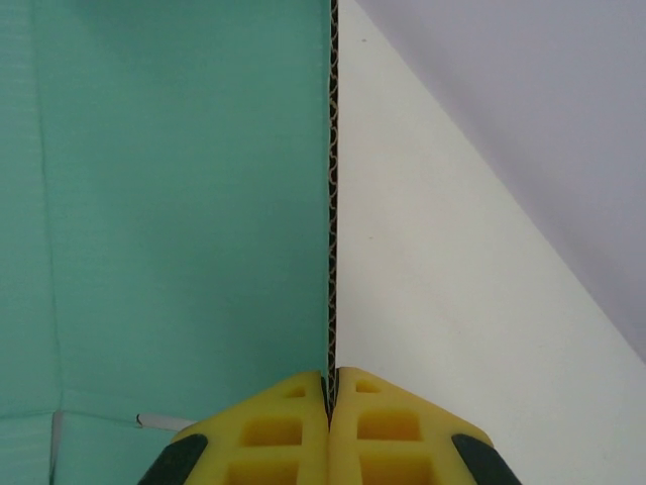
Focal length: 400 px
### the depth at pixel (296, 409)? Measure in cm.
7.2 centimetres

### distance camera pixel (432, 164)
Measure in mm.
398 millimetres

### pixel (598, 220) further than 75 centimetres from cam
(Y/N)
N

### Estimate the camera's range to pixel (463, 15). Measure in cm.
46.1 centimetres

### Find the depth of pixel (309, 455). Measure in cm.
5.8 centimetres

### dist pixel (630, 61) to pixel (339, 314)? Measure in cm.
38.6 centimetres

